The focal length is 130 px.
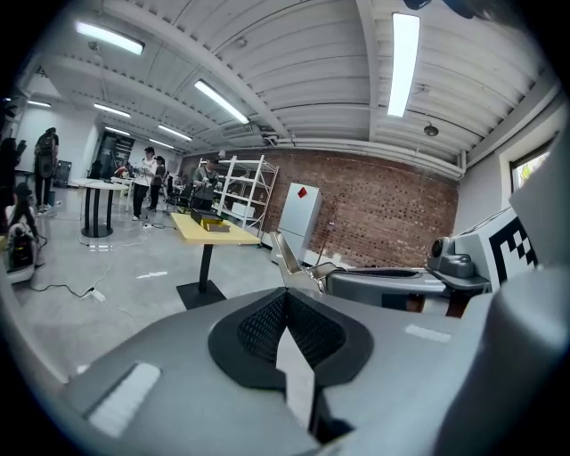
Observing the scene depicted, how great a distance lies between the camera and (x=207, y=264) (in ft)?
6.942

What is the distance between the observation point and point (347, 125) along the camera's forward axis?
407.4 cm

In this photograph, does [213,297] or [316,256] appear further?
[316,256]

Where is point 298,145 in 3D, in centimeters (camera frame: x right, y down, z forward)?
(45.4, -347.6, 536.2)

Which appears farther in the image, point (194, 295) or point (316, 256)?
point (316, 256)

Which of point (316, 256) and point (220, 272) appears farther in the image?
point (316, 256)

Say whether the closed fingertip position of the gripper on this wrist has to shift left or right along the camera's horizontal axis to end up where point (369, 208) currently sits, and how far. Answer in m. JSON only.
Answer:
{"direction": "right", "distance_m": 2.974}

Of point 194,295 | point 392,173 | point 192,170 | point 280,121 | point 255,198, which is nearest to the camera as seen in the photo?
point 194,295

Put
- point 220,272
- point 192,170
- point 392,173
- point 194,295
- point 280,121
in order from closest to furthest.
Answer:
point 194,295 < point 220,272 < point 392,173 < point 280,121 < point 192,170

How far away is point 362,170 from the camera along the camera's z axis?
15.236 feet

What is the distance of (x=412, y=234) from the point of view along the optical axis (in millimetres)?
3804

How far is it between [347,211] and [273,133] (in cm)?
484.1

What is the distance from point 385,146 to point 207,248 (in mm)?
5673

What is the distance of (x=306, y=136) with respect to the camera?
572.0cm

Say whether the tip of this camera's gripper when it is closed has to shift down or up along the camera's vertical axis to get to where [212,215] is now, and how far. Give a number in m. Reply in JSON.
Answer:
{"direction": "up", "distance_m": 0.235}

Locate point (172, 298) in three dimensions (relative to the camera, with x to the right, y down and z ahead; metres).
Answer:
(-2.089, 1.330, 1.798)

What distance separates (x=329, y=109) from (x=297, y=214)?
382.1cm

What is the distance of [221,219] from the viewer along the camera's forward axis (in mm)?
2160

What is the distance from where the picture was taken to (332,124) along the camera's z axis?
4330 mm

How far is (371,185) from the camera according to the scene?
14.706 ft

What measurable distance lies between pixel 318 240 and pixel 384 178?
3.531 meters

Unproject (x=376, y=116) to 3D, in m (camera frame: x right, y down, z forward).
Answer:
(2.456, -3.054, 2.740)

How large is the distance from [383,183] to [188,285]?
21.500 ft

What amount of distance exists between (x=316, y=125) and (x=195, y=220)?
5.563 m

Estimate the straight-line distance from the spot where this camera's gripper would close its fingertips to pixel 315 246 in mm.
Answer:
5441

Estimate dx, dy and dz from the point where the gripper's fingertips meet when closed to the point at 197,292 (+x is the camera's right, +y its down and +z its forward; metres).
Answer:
(-1.781, 1.262, 2.060)

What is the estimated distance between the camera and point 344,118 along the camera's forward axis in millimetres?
3792
